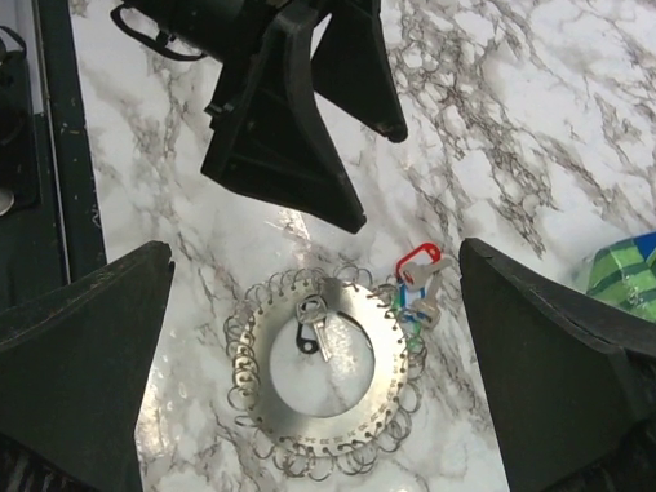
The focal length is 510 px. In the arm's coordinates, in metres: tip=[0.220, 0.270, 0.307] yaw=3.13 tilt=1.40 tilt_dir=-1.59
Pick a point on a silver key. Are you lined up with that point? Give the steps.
Silver key: pixel (310, 311)
Going straight down, the gripper lands at: (304, 394)
Offset right in the image ~ 0.004 m
Offset up in the image ~ 0.066 m
Image right, in the arm's axes = (cos(yaw), sin(yaw)) = (cos(3.13), sin(3.13)) = (-1.000, 0.012)
Image up, in the arm's axes = (-sin(yaw), cos(yaw)) = (-0.012, -1.000)
Move = offset right * image right + offset up * image up = 0.004 * (-1.000, 0.012) + 0.066 * (-0.012, -1.000) = (-0.005, -0.066) m
Goal = tip + move = (0.220, 0.270) + (-0.005, -0.066) = (0.215, 0.204) m
Distance to move = sqrt((-0.005)**2 + (-0.066)**2) = 0.066 m
Lined up (within 0.02 m)? 0.066 >= 0.02, so no
